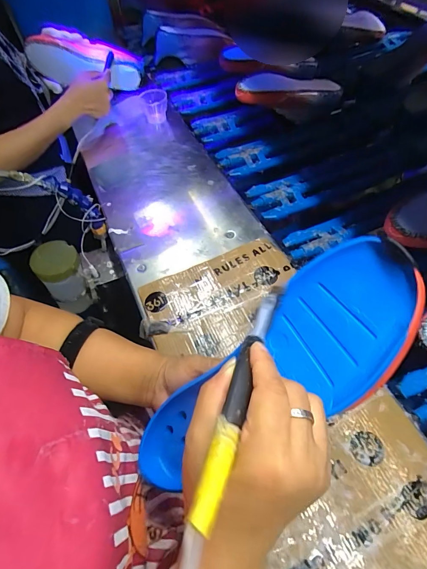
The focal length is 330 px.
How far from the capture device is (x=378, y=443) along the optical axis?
1.193ft

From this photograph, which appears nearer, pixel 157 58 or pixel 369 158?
pixel 369 158

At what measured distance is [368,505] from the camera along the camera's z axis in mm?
332

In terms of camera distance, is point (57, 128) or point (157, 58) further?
point (157, 58)

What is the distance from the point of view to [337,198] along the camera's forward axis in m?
0.687

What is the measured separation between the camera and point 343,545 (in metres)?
0.315

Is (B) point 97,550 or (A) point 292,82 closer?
(B) point 97,550

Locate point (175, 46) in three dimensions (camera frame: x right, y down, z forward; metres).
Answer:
(-0.105, -0.660, 0.927)

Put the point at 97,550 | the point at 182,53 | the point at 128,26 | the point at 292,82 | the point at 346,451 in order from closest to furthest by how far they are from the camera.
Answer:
1. the point at 97,550
2. the point at 346,451
3. the point at 292,82
4. the point at 182,53
5. the point at 128,26

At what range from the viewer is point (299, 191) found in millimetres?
657

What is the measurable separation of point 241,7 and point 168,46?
0.416 m

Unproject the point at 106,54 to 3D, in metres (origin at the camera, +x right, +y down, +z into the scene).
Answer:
(-0.252, -0.541, 0.780)

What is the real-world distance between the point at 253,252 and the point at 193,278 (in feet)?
0.335

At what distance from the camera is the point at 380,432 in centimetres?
36.9

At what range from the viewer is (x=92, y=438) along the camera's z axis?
23.2 cm

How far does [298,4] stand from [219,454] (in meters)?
1.273

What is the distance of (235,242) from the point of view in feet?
1.791

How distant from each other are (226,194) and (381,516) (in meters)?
0.508

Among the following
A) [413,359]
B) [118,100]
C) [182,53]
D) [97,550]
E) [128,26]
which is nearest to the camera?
[97,550]

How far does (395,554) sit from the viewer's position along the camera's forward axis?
310 millimetres

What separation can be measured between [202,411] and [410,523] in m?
0.281

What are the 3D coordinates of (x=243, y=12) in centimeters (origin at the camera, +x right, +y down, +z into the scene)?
(10.2, -94.1, 116.0)

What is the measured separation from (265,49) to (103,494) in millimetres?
1024
